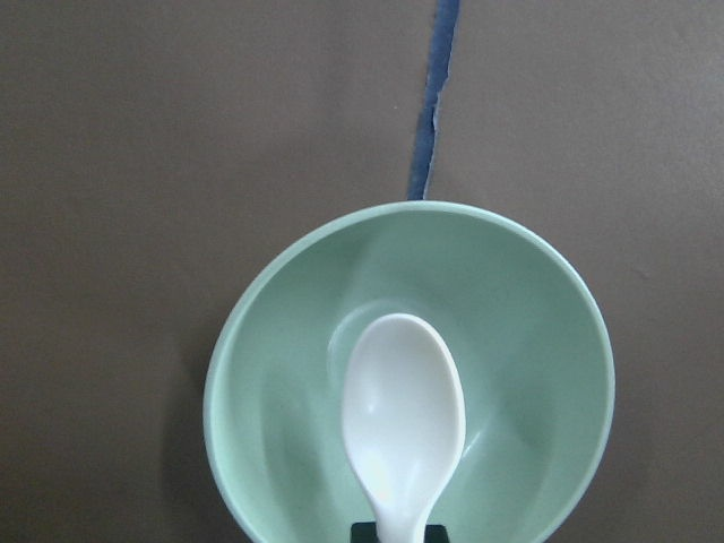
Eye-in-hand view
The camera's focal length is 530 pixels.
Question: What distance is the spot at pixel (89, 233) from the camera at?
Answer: Roughly 8.0 inches.

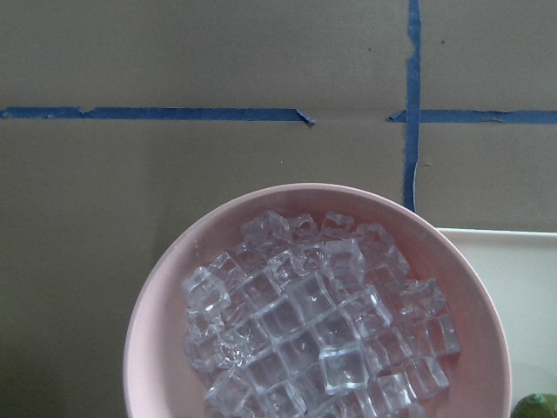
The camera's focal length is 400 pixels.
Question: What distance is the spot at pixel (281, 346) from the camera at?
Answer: Roughly 9.9 inches.

